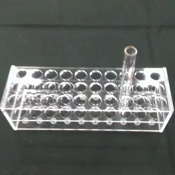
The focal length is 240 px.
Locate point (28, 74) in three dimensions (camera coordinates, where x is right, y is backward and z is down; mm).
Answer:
(-95, -401, -20)

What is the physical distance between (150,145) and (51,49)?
0.28 m

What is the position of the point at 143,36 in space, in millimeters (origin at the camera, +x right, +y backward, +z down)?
(122, -537, -113)

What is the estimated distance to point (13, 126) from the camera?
15.94 inches

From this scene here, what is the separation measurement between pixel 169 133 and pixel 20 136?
0.24 metres

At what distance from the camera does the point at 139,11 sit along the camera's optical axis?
586 mm

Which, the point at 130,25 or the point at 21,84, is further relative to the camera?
the point at 130,25

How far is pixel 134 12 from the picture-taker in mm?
581

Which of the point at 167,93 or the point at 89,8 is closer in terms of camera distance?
the point at 167,93

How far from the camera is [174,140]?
0.40 meters

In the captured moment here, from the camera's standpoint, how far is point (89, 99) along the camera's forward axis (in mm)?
382

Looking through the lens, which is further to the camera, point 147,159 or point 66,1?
point 66,1

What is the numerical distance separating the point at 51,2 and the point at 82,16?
0.09m

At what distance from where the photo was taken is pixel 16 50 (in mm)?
523

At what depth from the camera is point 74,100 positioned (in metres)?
0.38

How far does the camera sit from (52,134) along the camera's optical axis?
409mm

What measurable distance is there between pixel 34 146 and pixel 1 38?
0.27 meters
